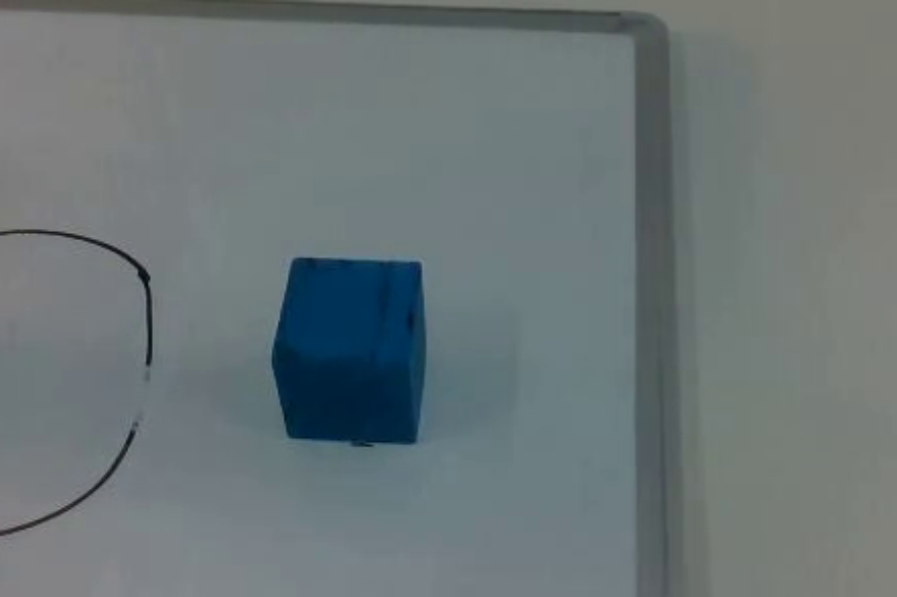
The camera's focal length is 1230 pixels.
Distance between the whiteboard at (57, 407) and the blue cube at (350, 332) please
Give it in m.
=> They're about 0.132m apart.
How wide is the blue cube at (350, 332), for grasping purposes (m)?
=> 0.055m
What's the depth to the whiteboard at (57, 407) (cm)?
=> 48.9cm.
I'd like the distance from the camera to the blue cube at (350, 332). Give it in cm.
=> Estimated at 44.1cm.
